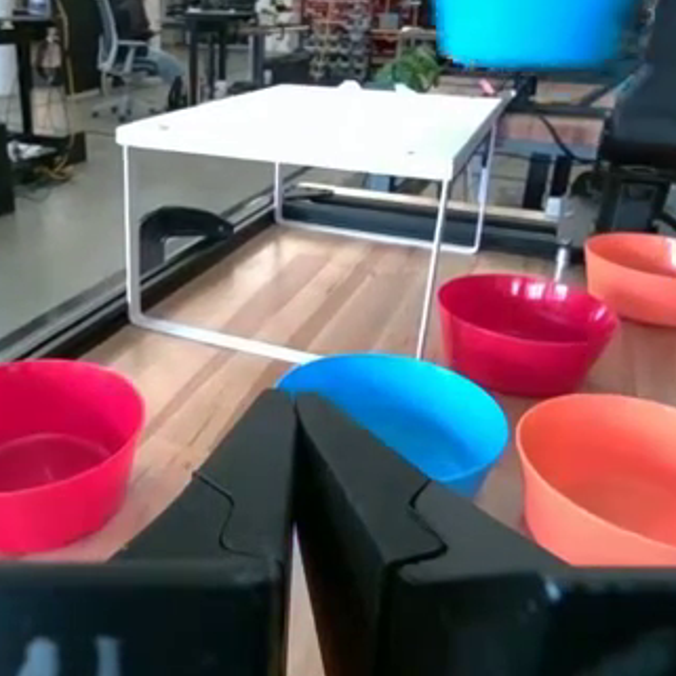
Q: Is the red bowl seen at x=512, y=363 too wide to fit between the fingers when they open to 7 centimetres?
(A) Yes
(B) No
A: A
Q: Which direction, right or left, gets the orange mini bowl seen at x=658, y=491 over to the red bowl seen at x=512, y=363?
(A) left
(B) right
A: A
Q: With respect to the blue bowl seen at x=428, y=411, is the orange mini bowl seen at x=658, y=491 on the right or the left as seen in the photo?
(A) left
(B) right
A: B
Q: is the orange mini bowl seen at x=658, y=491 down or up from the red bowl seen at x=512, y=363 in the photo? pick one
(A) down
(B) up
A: A
